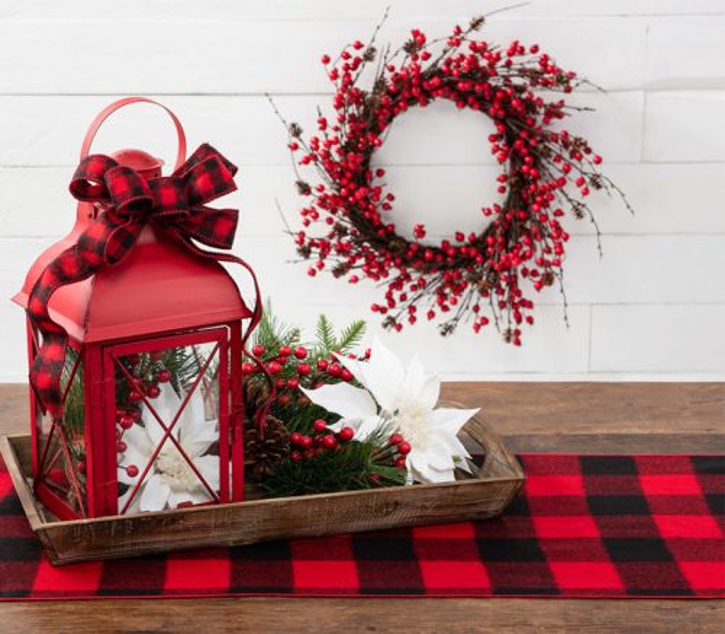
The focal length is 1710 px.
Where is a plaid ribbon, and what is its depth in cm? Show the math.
Pixel: (123, 234)
Edge pixels: (31, 382), (216, 153)
Size in the image = √((216 − 31)² + (382 − 153)²) = 294 px
Actual size ≈ 23.7 cm
Depth = focal length × actual size / size in the image = 1710 × 23.7 / 294 = 137.8 cm
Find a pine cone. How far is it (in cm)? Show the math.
Pixel: (267, 446)
Edge pixels: (257, 478), (277, 418)
Size in the image = √((277 − 257)² + (478 − 418)²) = 63 px
Actual size ≈ 5.5 cm
Depth = focal length × actual size / size in the image = 1710 × 5.5 / 63 = 149.3 cm
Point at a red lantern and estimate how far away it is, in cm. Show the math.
Pixel: (137, 341)
Edge pixels: (125, 512), (148, 100)
Size in the image = √((148 − 125)² + (512 − 100)²) = 413 px
Actual size ≈ 33.8 cm
Depth = focal length × actual size / size in the image = 1710 × 33.8 / 413 = 139.9 cm
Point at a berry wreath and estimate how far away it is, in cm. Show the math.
Pixel: (521, 180)
Edge pixels: (379, 26), (512, 343)
Size in the image = √((512 − 379)² + (343 − 26)²) = 344 px
Actual size ≈ 40.3 cm
Depth = focal length × actual size / size in the image = 1710 × 40.3 / 344 = 200.3 cm
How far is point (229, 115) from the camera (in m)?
2.03
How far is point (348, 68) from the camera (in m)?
1.95
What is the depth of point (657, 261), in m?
2.11
